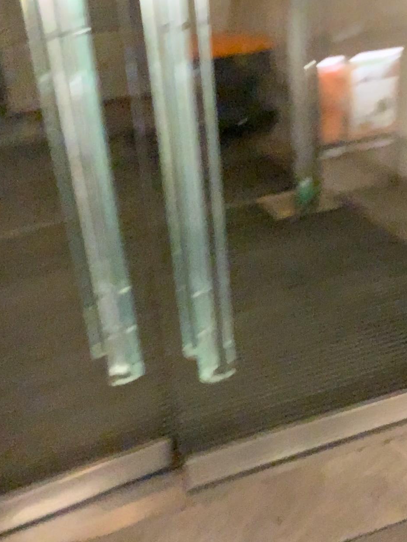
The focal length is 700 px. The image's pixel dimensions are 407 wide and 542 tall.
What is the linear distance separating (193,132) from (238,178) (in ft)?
10.2

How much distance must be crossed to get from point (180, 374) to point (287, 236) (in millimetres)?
1432

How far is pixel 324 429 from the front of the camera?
2.20 metres

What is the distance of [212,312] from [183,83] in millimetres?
644

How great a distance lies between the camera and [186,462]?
214 cm

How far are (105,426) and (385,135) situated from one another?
9.12ft

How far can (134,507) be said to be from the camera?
2.05 m

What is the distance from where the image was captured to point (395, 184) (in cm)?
439

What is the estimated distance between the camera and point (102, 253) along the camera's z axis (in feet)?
6.15

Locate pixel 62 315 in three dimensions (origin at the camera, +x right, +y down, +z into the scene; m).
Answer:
(-0.64, 0.20, 3.24)

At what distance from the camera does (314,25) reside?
15.6 ft

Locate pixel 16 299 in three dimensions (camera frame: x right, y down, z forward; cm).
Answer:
(-90, 14, 344)

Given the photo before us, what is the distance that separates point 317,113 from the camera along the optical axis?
489 cm

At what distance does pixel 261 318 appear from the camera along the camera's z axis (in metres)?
3.03

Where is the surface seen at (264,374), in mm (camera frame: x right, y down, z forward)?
(236, 395, 2655)

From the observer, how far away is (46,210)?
15.1ft
